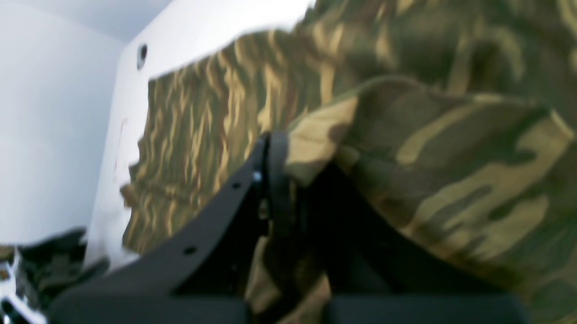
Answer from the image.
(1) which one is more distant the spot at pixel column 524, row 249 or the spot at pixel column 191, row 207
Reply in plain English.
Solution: The spot at pixel column 191, row 207 is farther.
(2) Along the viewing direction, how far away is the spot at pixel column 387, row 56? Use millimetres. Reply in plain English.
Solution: Somewhere near 166 mm.
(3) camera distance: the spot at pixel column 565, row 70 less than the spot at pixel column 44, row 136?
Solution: yep
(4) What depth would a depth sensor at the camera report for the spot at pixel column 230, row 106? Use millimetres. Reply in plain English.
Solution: I'd estimate 317 mm.
